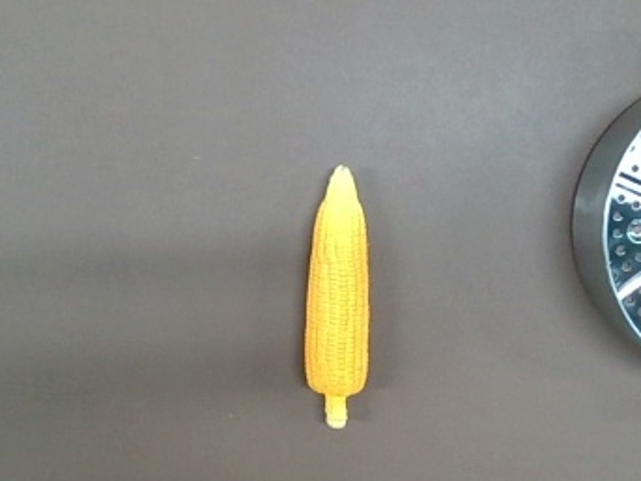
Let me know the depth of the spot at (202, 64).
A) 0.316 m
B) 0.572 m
B)
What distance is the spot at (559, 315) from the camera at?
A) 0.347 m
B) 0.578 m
B)
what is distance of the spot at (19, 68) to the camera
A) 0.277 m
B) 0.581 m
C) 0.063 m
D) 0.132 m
B)
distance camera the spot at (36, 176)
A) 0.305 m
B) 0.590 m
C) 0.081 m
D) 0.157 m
B)
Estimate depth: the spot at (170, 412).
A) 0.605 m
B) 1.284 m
A)
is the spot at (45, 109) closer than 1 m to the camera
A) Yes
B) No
A)
